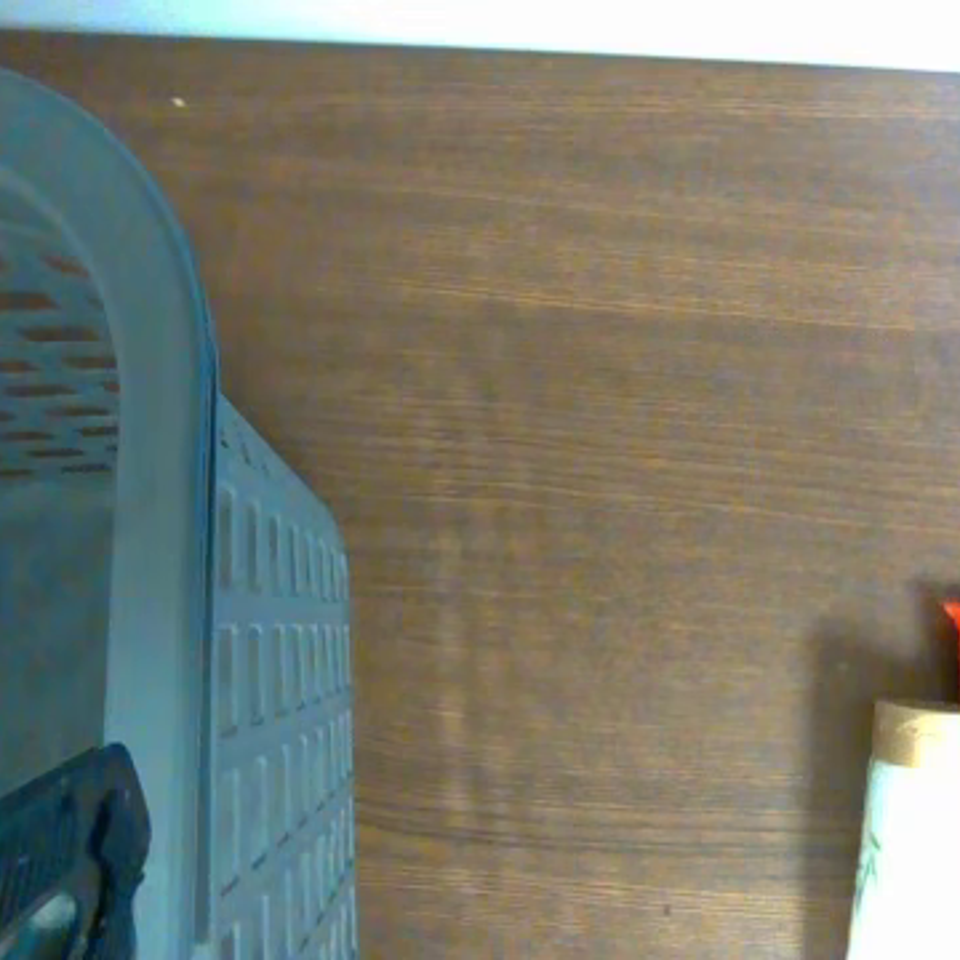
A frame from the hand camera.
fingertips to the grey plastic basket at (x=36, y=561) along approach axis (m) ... 0.30
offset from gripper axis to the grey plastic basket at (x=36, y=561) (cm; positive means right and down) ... -27, 15
